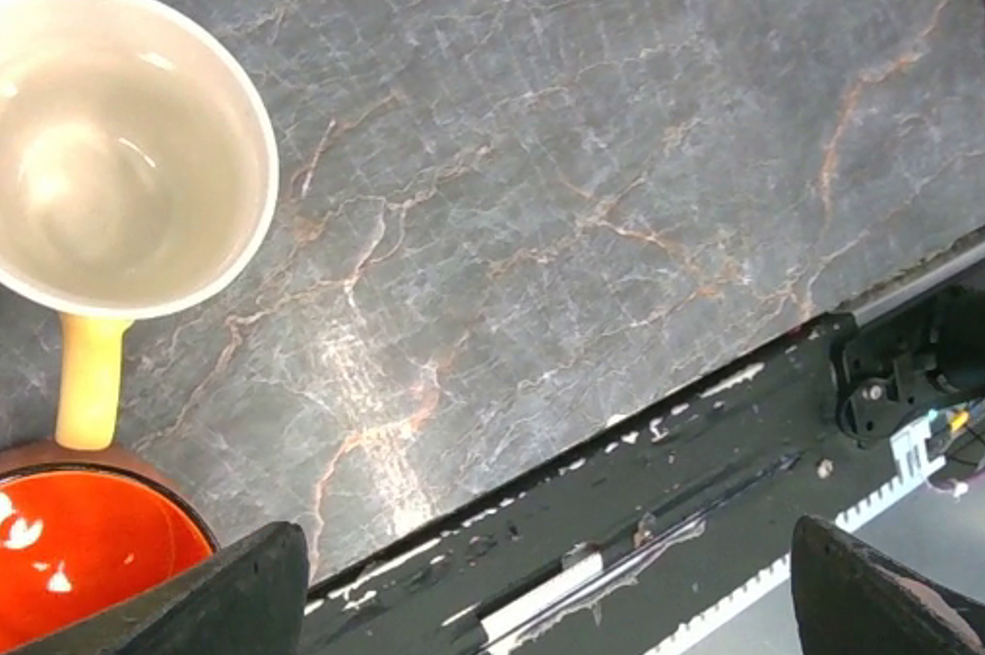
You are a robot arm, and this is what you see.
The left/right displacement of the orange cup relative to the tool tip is 6.7 in left.
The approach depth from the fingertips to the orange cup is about 3.2 in.
